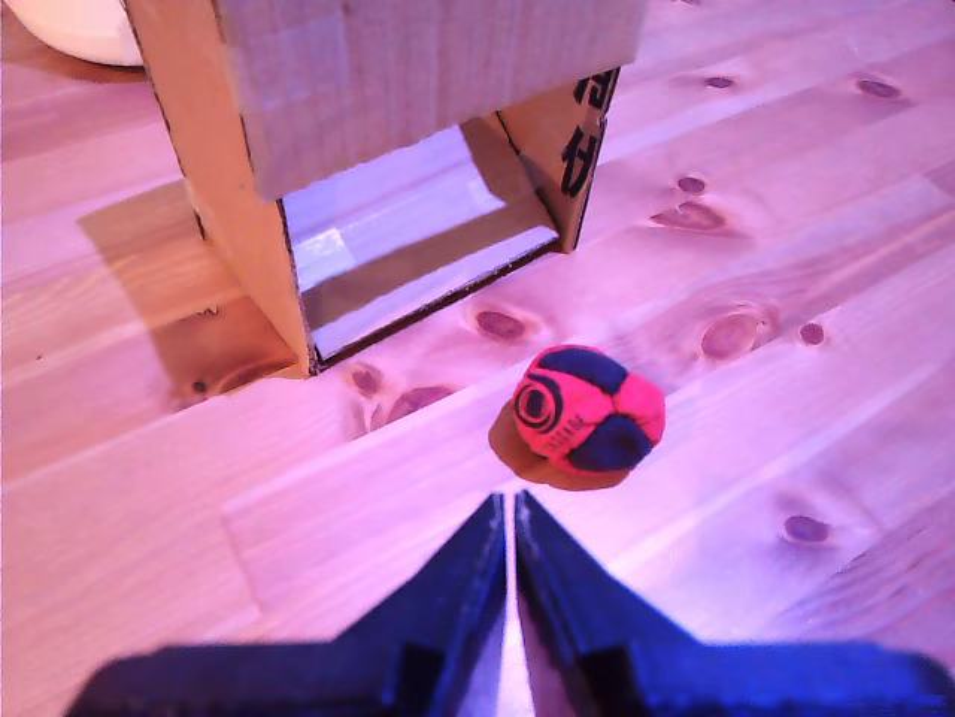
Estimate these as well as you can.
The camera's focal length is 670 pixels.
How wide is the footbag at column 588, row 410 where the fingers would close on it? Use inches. About 2.2 in
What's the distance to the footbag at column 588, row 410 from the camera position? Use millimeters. About 242 mm
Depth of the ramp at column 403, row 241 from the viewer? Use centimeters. About 31.0 cm
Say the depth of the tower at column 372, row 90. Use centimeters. About 19.7 cm
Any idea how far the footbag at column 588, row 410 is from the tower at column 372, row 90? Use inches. About 5.0 in
